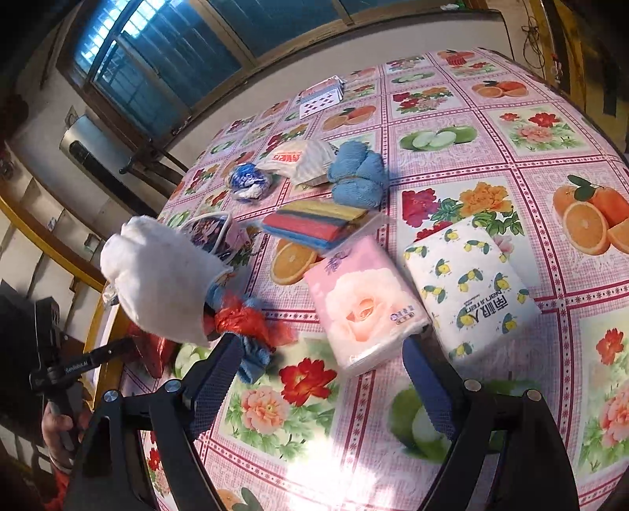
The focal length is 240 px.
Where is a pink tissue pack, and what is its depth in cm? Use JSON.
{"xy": [368, 309], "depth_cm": 12.9}
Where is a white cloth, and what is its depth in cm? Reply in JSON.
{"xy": [162, 277], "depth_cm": 15.2}
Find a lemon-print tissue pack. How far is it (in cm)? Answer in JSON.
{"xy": [477, 302], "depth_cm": 9.9}
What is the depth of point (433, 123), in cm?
22.3
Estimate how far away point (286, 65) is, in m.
0.94
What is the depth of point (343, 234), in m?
0.17
